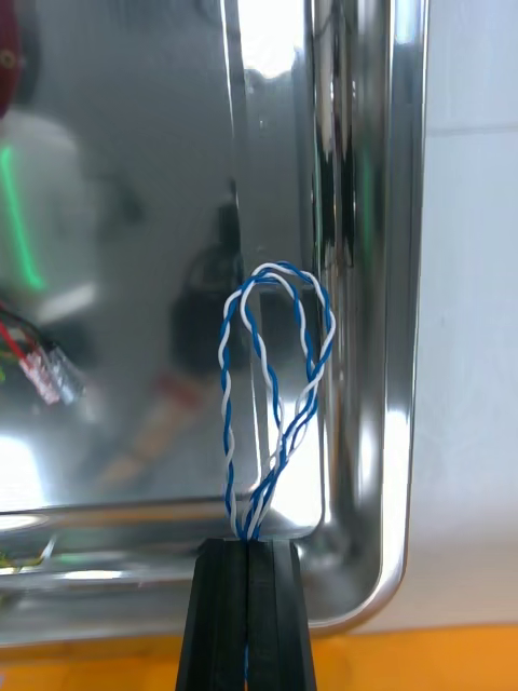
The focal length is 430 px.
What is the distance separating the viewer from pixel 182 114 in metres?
0.150

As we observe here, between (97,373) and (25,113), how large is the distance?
9.9cm

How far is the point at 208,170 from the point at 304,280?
0.177ft

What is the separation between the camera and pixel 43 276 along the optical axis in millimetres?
165

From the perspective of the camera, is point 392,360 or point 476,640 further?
point 476,640

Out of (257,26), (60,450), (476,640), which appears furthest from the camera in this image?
(476,640)

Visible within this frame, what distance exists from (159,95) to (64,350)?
0.338ft

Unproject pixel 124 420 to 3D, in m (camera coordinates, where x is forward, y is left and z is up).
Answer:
(0.182, 0.053, -0.032)

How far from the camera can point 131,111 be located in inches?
5.87

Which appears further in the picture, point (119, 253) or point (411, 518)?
point (411, 518)

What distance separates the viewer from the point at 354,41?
0.454 ft

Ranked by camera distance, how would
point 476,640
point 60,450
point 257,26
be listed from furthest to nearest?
1. point 476,640
2. point 60,450
3. point 257,26

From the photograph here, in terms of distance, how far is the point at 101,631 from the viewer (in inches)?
7.12

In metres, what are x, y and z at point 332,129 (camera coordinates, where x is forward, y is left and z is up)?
(0.150, -0.029, 0.077)

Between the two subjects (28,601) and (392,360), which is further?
(28,601)

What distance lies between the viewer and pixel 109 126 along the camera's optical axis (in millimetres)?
150

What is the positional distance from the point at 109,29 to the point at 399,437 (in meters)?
0.173

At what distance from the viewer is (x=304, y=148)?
0.503 feet

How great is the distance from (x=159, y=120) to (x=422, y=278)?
0.115m

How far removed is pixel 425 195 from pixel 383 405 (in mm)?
80

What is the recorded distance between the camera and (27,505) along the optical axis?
0.193m

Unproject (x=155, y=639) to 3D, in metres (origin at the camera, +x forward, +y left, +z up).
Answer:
(0.182, 0.040, -0.127)

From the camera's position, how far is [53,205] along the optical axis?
0.518 ft
